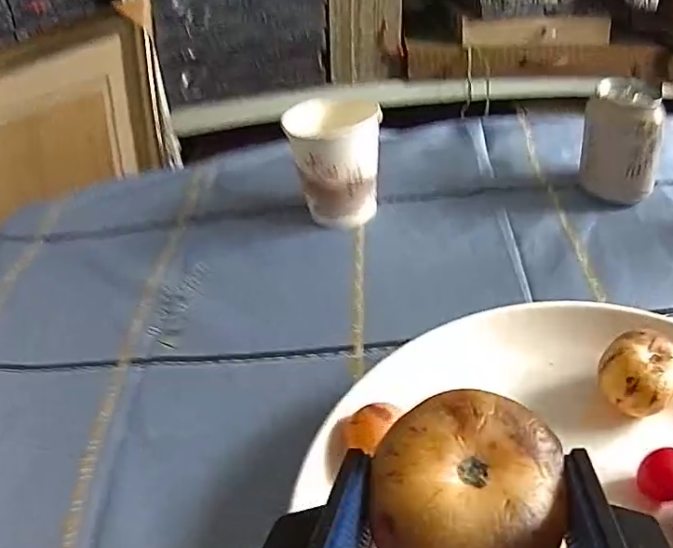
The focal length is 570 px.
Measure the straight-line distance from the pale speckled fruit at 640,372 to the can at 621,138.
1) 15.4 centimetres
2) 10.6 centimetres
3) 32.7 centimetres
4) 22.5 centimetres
4)
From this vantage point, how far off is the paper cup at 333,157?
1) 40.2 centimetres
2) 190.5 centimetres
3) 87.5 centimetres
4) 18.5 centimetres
1)
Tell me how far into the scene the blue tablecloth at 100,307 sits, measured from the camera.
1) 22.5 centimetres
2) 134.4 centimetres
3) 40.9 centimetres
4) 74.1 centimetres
3)
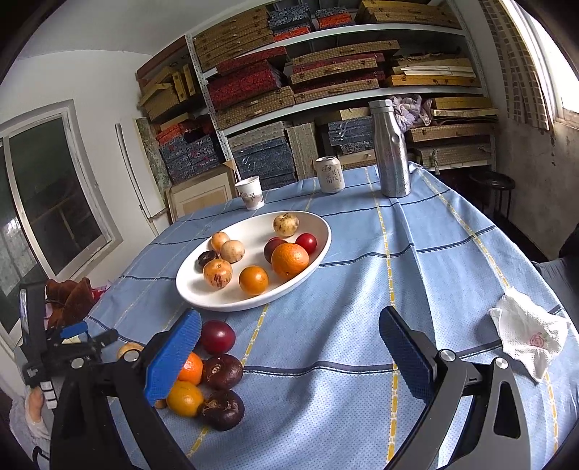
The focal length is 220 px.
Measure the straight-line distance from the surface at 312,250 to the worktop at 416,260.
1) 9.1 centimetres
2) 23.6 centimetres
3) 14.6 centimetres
3)
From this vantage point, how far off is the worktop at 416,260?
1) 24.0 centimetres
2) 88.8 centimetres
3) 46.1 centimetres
1)
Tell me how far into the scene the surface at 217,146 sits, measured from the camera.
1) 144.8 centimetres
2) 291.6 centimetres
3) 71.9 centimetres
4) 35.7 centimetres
1)
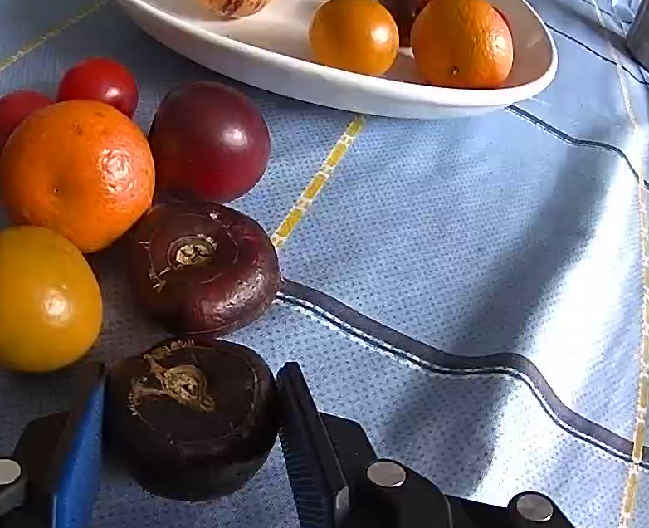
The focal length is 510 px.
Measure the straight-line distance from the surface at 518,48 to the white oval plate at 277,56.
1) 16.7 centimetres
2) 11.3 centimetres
1)
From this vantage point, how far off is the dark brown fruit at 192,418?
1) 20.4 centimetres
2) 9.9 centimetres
2)
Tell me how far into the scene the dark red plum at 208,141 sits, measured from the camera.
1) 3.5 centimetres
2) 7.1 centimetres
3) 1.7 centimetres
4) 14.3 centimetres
4)
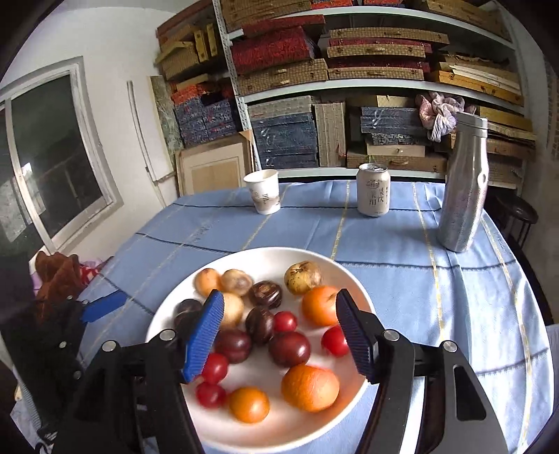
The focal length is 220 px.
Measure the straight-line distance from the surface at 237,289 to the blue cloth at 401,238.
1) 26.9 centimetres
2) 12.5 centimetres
1)
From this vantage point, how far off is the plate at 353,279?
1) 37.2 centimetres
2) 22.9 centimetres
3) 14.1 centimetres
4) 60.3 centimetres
2)
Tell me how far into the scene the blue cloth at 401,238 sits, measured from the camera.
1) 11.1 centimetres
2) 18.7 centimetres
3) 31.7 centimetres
3)
